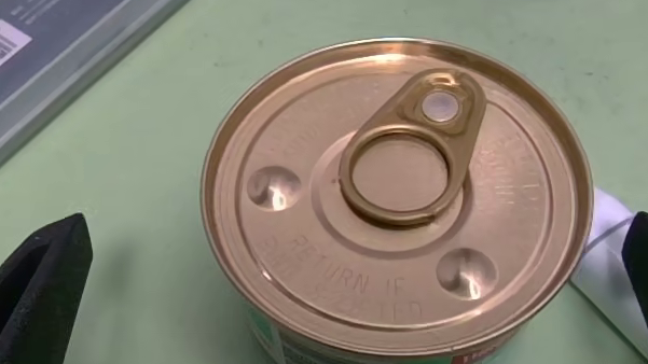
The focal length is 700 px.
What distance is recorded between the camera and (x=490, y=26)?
0.195 m

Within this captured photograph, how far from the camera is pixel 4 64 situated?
176mm

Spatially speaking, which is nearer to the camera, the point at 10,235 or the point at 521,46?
the point at 10,235

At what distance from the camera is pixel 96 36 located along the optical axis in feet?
0.599

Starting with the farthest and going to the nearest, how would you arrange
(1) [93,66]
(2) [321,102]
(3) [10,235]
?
(1) [93,66]
(3) [10,235]
(2) [321,102]

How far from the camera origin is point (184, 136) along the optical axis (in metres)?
0.178

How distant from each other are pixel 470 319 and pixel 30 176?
0.389 ft

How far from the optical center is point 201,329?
0.484 ft

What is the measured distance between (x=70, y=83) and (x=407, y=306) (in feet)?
0.379

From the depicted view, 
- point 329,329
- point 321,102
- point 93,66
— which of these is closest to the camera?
point 329,329

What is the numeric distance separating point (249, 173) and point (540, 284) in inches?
2.07

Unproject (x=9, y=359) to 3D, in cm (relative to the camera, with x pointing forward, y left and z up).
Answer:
(8.4, 3.9, -2.2)

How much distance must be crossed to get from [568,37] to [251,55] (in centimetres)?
8.4

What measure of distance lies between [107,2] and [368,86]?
0.088 meters

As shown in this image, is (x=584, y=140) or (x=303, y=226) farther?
(x=584, y=140)

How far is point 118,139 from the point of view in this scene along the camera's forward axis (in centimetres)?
17.9

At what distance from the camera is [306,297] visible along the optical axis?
0.364ft

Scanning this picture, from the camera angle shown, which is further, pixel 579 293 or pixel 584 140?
pixel 584 140

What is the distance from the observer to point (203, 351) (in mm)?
144

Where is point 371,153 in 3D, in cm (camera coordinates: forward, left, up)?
(12.7, -0.8, 0.5)

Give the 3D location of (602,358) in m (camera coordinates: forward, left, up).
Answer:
(0.140, -0.056, -0.036)

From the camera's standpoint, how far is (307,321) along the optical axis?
0.108 meters

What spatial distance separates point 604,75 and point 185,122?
10.6 centimetres
